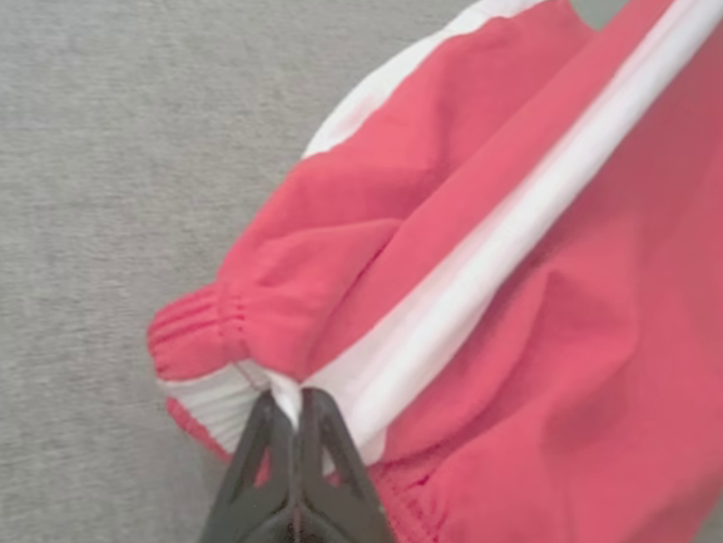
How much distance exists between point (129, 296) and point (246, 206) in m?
0.048

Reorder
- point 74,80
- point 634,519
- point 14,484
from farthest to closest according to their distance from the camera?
1. point 74,80
2. point 634,519
3. point 14,484

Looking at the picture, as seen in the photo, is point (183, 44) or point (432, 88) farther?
point (183, 44)

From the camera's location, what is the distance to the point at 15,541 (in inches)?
4.57

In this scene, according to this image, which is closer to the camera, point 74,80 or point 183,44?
point 74,80

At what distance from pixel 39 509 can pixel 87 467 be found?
0.013 m

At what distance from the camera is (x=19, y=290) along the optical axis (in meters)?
0.145

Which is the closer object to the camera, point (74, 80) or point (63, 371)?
point (63, 371)

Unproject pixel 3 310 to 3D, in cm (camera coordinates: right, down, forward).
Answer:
(-8.8, 0.9, 14.1)

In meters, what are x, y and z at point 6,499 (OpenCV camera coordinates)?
(-0.076, 0.049, 0.120)

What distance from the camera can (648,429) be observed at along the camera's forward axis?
0.554 ft

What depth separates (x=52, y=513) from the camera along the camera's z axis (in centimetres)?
12.2

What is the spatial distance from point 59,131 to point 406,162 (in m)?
0.101

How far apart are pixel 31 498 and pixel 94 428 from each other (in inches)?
0.81

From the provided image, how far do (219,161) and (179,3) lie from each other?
7.9 centimetres

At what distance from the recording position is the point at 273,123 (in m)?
0.211

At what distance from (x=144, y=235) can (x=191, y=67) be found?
0.074 m

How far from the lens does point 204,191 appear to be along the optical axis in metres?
0.184

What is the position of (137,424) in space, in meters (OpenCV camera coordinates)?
(-0.053, 0.036, 0.139)

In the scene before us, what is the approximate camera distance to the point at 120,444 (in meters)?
0.135

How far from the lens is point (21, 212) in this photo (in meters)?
0.158

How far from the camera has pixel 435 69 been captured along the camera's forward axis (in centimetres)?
20.1

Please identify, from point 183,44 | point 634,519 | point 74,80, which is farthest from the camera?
point 183,44
